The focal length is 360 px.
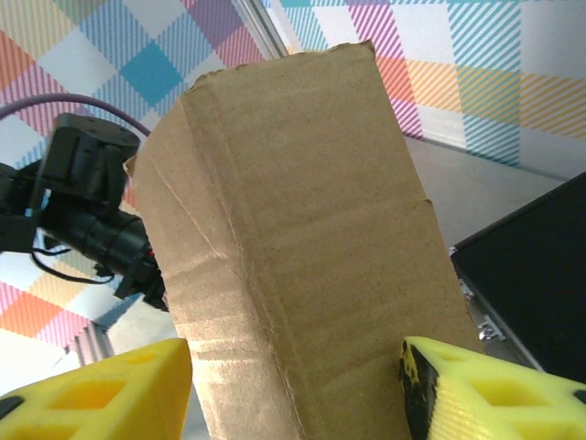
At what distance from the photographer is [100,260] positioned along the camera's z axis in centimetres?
33.1

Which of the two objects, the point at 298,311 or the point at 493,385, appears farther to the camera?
the point at 298,311

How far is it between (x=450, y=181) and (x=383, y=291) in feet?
1.799

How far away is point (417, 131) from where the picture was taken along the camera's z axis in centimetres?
67.2

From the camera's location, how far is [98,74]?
0.633m

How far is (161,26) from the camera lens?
66.1 centimetres

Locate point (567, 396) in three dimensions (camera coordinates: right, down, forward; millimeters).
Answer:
(49, 31, 63)

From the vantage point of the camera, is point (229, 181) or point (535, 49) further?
point (535, 49)

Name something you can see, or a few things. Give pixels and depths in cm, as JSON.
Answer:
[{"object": "black hard case", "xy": [535, 265], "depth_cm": 39.8}]

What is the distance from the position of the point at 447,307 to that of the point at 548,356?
13.01 inches

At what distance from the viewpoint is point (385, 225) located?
0.107 meters

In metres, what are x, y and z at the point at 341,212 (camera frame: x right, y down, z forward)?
(0.015, -0.003, 0.103)

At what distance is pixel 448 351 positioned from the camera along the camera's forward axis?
0.265 ft

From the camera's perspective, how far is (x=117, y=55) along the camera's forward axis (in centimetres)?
63.8

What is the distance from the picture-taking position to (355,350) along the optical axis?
0.318 feet

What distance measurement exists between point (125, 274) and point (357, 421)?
0.261 meters

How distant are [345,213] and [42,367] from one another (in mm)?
959
